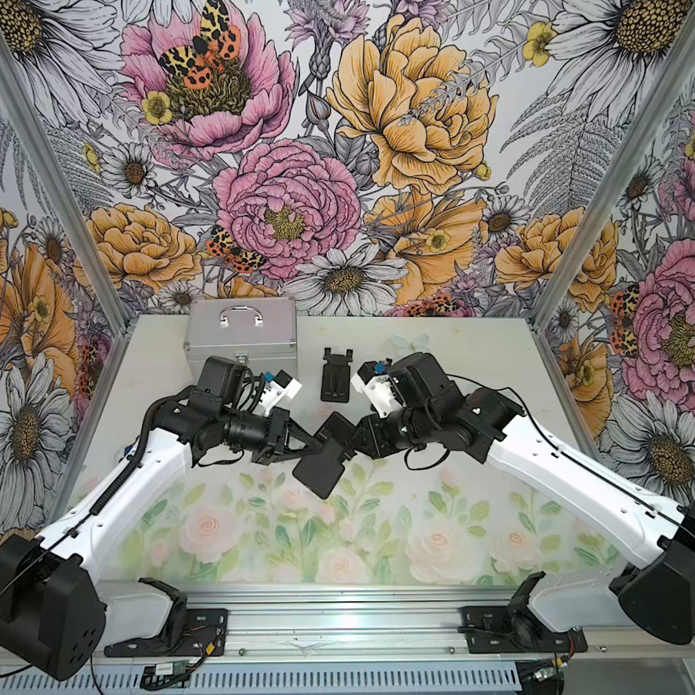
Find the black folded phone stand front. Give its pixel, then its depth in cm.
(336, 375), 102.9 cm
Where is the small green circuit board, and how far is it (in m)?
(175, 671), 0.715 m
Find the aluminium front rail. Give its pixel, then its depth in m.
(292, 631), 0.771 m
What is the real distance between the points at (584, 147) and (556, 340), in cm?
50.1
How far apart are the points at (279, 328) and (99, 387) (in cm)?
52.6
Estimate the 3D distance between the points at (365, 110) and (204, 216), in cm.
42.4
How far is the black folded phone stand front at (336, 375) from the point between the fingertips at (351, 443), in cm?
29.5
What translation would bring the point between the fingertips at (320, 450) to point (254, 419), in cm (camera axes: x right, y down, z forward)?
-10.2, -5.6, -3.7
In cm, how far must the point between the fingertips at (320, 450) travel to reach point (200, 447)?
21.0
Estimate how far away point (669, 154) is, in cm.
82.9
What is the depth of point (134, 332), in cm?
122.4
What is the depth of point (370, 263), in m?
1.130
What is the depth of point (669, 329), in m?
0.827
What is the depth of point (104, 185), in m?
0.970
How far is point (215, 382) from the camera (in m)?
0.626
